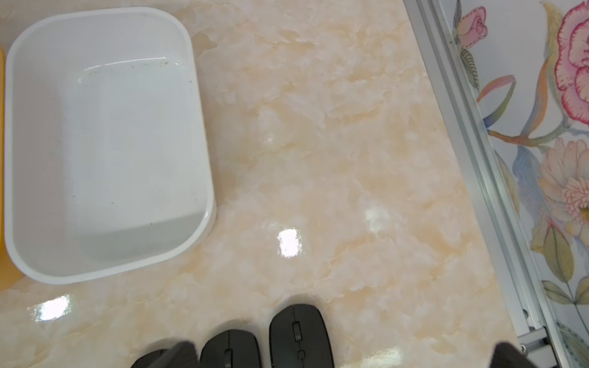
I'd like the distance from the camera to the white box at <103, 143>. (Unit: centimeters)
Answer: 39.2 centimeters
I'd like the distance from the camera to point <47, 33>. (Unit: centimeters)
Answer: 36.6 centimeters
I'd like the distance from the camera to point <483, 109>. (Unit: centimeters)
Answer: 45.1 centimeters
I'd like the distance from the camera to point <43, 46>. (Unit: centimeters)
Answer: 37.3 centimeters
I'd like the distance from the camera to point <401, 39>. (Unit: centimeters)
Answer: 43.4 centimeters
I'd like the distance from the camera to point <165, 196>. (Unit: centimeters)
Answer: 37.6 centimeters
